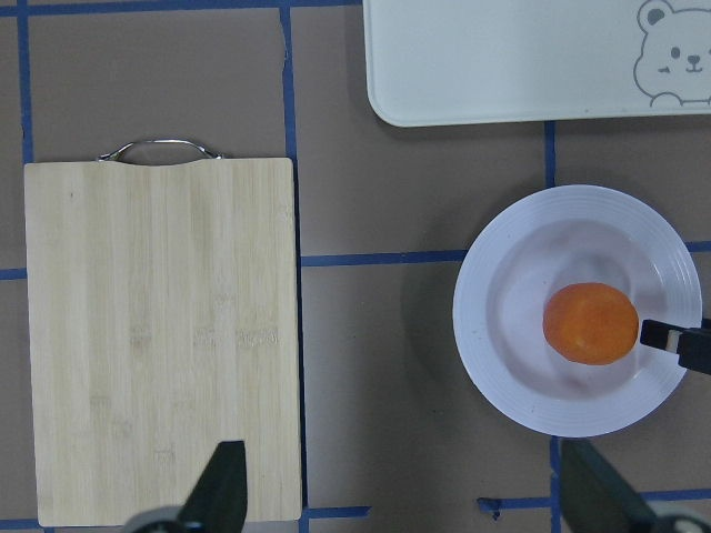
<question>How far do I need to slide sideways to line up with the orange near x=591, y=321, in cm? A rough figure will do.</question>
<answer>right: 17</answer>
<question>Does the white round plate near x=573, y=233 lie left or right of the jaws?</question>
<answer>right</answer>
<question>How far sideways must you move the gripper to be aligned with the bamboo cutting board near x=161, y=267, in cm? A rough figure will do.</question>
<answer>left: 19</answer>
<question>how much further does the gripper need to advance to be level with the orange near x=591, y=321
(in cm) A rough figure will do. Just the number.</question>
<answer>26</answer>
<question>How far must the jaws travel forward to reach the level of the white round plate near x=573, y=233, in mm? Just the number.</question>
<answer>316</answer>
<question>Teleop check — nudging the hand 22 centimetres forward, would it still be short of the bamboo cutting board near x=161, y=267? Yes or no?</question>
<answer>Yes.</answer>
